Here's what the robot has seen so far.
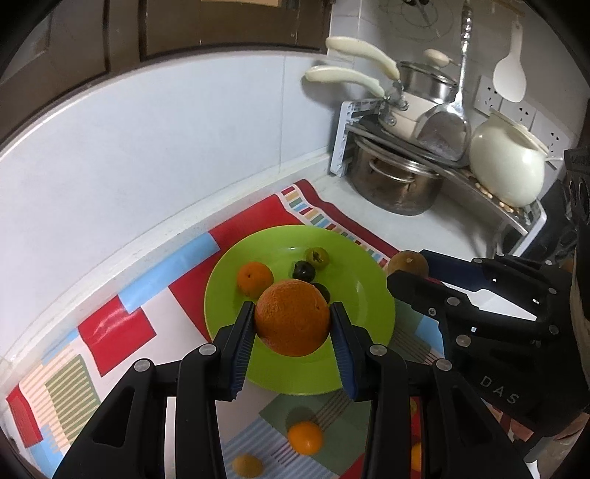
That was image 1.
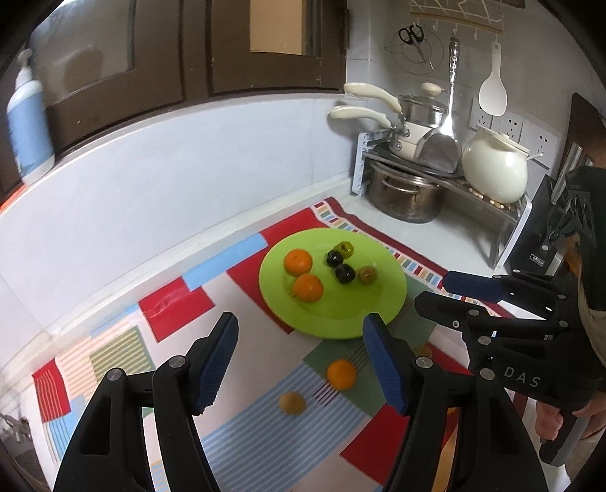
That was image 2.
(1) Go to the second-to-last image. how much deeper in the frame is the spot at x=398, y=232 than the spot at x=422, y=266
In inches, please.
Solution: 9.3
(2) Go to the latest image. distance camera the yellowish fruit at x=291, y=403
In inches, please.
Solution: 7.9
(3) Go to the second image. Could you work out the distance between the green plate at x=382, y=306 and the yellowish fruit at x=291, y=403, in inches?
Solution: 7.0
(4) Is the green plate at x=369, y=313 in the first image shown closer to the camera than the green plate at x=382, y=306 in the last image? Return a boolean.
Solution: true
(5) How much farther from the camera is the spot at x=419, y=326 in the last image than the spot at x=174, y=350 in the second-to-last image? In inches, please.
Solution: 3.1
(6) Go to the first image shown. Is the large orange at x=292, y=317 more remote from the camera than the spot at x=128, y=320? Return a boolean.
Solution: false
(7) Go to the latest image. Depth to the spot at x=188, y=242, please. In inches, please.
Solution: 13.3
